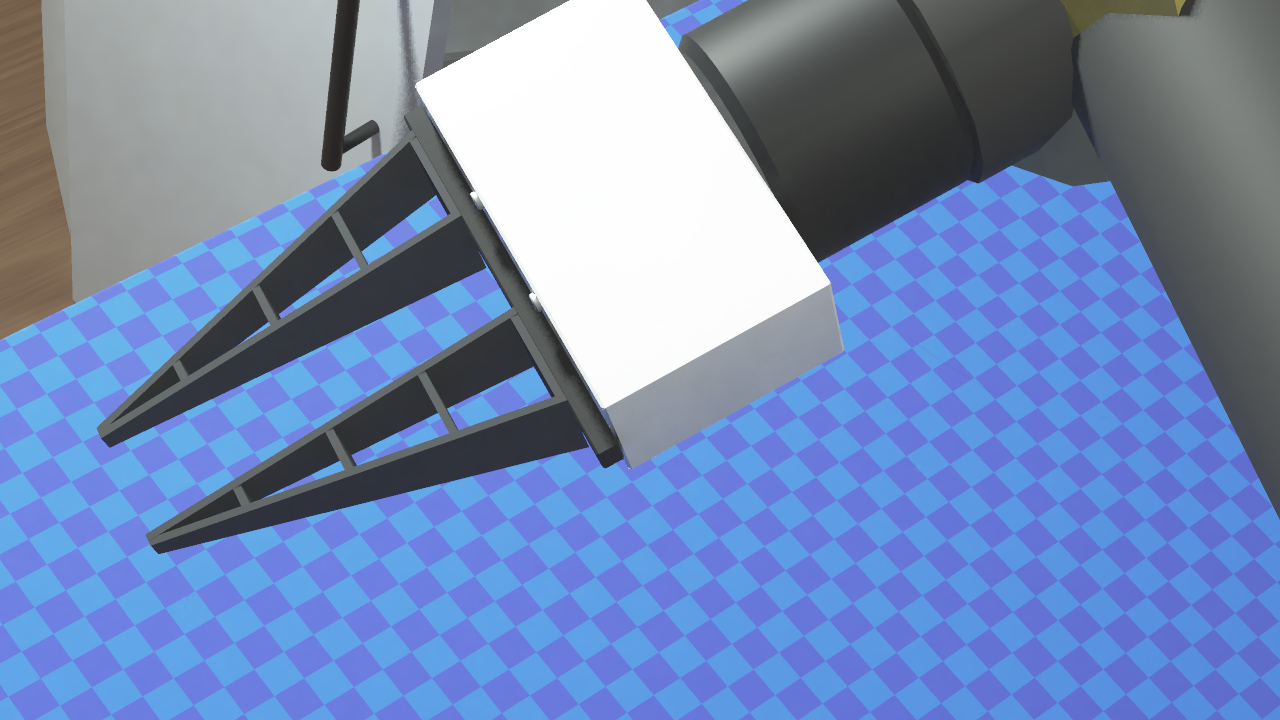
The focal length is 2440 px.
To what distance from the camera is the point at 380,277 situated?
24.49 inches

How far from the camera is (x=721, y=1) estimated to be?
3.412ft

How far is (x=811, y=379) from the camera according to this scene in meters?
0.93

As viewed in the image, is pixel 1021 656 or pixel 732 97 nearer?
pixel 732 97

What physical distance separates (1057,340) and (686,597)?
20.0 centimetres

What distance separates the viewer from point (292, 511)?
1.993ft

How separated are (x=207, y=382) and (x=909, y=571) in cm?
34.8

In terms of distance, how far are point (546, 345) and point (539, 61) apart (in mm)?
76

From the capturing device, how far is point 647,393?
1.925ft

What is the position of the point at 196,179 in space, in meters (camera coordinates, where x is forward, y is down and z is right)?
(1.518, -0.112, -0.276)

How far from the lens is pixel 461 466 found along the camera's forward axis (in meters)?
0.61

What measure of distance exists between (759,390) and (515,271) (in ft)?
0.23

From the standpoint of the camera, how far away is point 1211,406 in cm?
96.0

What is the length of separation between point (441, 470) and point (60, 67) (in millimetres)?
1166

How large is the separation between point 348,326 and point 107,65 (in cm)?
94.5

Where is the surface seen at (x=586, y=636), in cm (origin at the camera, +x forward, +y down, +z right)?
(85.3, 9.7, -1.9)

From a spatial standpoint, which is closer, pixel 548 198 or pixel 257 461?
pixel 548 198

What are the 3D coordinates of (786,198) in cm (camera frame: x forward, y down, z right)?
(59.9, -4.0, 3.6)

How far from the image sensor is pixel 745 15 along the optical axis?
0.61 metres

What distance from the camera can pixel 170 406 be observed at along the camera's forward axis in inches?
24.55
